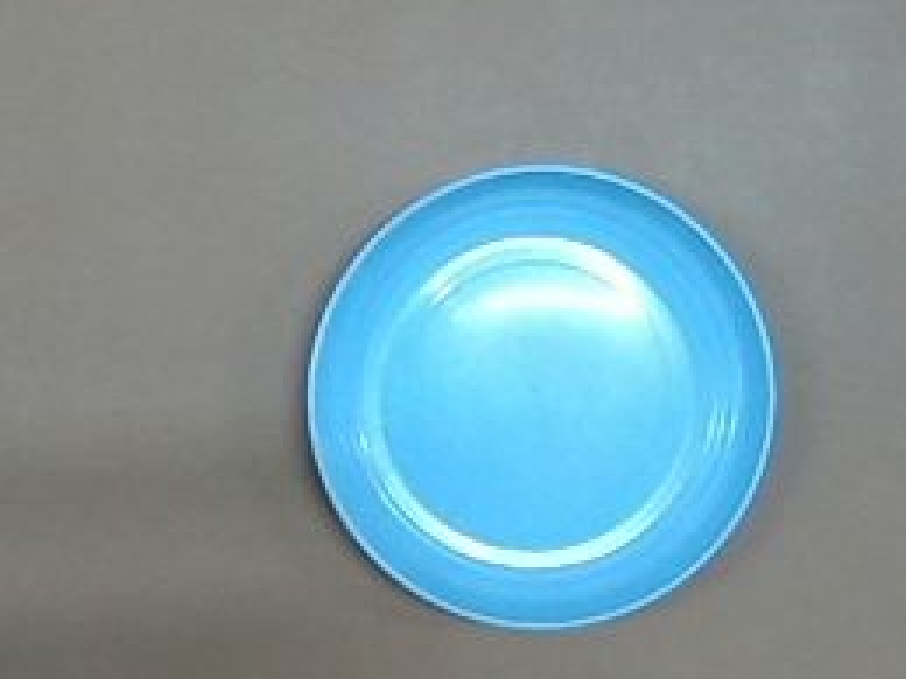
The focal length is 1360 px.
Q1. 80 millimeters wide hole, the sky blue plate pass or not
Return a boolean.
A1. False

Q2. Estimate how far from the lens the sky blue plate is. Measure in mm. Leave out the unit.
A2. 592

